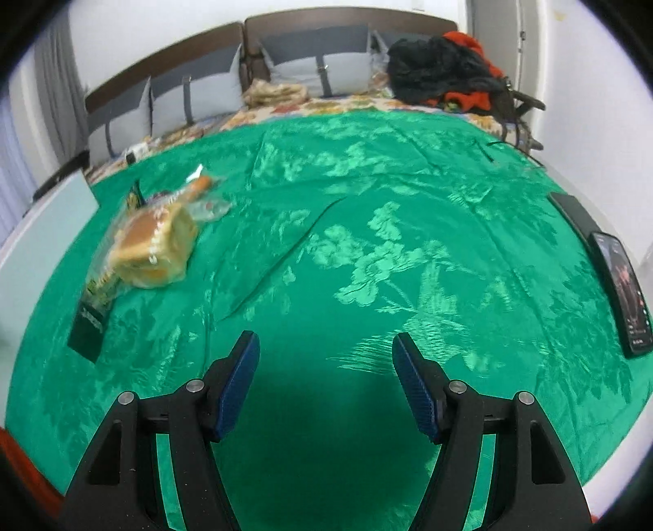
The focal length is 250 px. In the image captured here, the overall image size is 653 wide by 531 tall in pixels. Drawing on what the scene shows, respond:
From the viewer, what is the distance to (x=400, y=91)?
0.903m

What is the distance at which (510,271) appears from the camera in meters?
0.170

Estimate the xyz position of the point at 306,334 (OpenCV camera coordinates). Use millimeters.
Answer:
(-11, 41, 158)

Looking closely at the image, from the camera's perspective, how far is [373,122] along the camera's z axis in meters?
0.442

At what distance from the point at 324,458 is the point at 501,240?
9.01 inches

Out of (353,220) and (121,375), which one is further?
(353,220)

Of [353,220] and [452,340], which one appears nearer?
[452,340]

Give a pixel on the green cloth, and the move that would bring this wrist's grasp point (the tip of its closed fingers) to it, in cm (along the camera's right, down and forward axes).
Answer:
(367,253), offset (3.4, -5.0, 6.9)

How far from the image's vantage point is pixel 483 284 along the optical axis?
16.6 centimetres

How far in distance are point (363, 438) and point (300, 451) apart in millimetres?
34

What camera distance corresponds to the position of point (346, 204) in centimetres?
24.5

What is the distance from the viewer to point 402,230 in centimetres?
21.3

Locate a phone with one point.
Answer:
(625, 294)

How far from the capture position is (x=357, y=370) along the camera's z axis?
13.9cm

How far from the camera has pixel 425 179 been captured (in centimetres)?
27.2

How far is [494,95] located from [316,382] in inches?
51.20

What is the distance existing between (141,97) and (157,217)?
1536mm

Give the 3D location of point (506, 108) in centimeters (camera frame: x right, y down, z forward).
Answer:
(83.6, -73.6, 73.8)

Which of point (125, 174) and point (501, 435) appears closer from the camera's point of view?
point (501, 435)
